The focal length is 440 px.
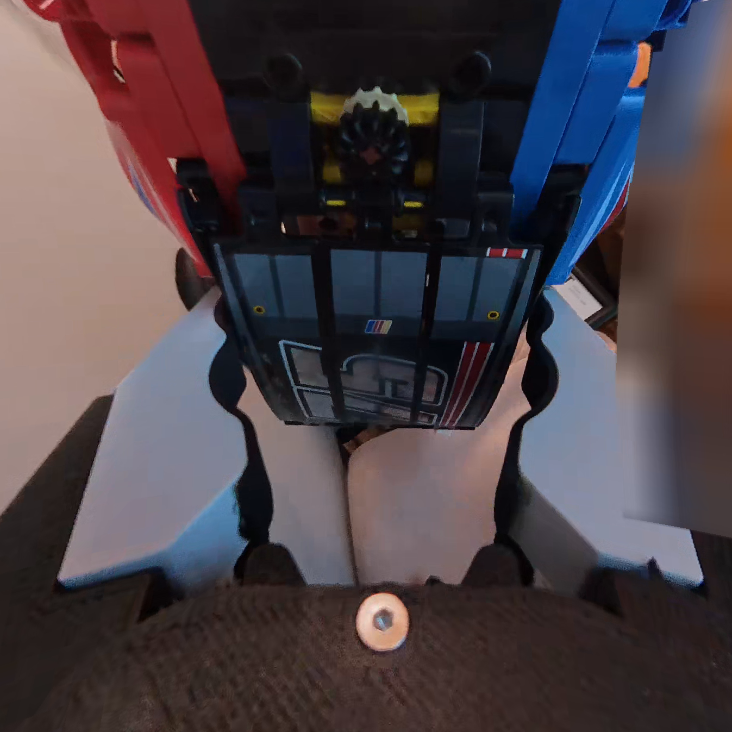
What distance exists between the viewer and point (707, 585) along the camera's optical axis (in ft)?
0.193

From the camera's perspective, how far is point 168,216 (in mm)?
90

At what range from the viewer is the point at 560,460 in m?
0.075

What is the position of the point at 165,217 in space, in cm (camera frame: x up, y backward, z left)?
(3.3, -9.3, 4.2)

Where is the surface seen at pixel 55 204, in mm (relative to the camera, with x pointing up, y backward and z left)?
(98, -261, 183)

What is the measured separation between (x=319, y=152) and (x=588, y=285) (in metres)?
0.875

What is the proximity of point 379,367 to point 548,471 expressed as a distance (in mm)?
56

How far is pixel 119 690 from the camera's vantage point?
5.0 centimetres

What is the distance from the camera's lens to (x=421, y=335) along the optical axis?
0.107m

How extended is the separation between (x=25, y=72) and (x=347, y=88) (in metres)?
0.408

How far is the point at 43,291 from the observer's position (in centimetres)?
21.3

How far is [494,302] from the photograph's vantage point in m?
0.097

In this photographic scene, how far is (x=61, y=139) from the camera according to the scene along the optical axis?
1.032 ft

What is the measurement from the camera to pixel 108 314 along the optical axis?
0.246 m

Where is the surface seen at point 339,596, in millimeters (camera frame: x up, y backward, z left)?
(-27, -56, 3)

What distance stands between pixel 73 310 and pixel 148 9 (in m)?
0.201

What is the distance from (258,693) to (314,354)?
7.7 cm

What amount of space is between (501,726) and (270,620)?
0.085 ft
